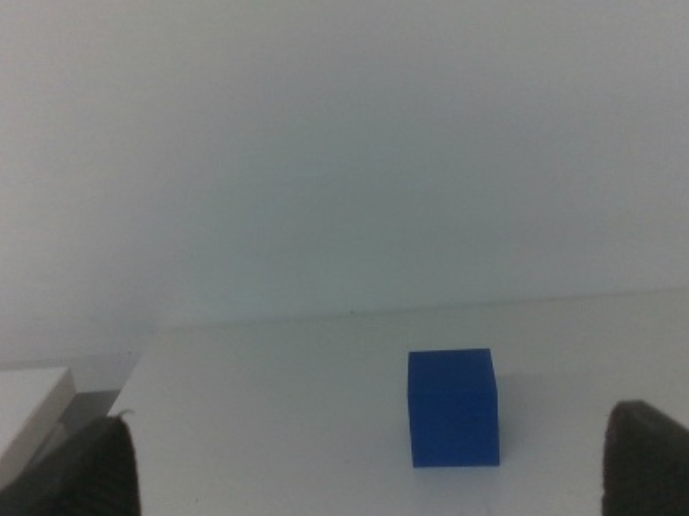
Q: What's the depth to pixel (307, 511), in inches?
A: Approximately 17 in.
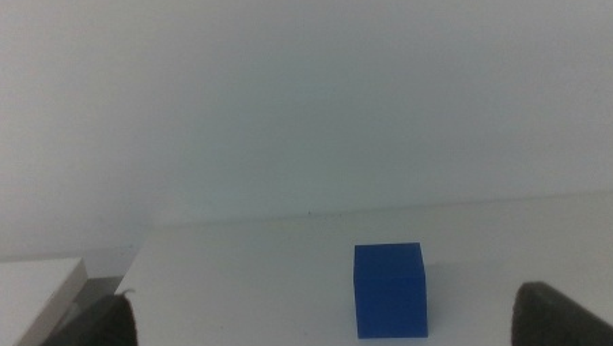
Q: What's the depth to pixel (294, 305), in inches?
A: Approximately 20 in.
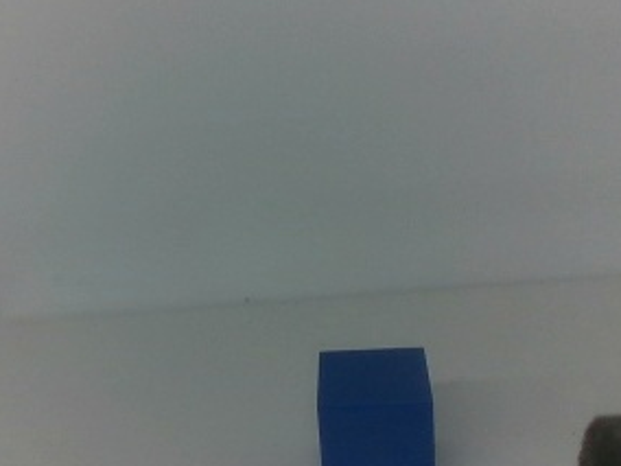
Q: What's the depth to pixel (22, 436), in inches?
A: Approximately 21 in.
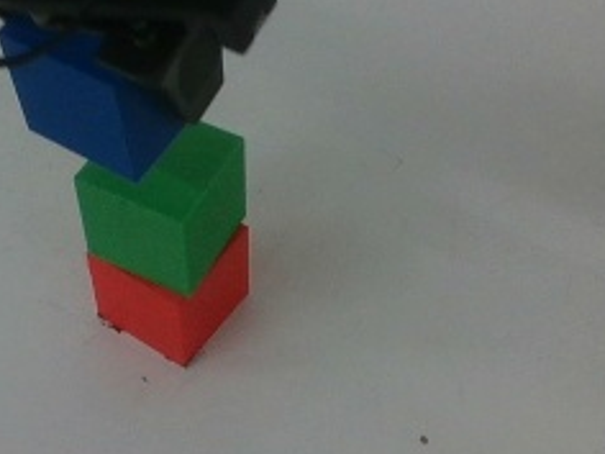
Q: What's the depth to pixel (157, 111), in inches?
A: Approximately 15 in.
